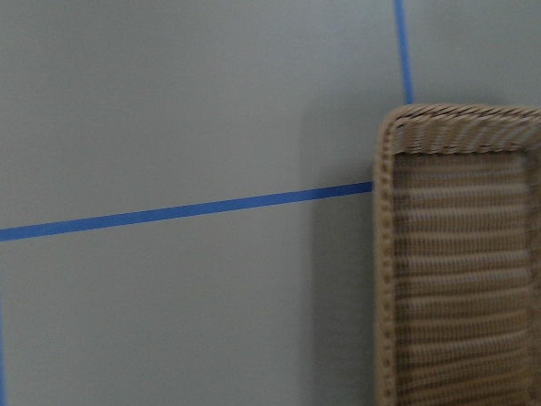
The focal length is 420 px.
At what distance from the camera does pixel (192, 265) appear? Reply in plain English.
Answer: By my estimate, pixel (192, 265) is 15.5 in from the camera.
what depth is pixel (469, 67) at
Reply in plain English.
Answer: The estimated depth of pixel (469, 67) from the camera is 19.1 in.
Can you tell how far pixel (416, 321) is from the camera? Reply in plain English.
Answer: In this image, the depth of pixel (416, 321) is roughly 17.0 in.
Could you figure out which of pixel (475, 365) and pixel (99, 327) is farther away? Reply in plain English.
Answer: Of pixel (475, 365) and pixel (99, 327), the more remote from the camera is pixel (475, 365).
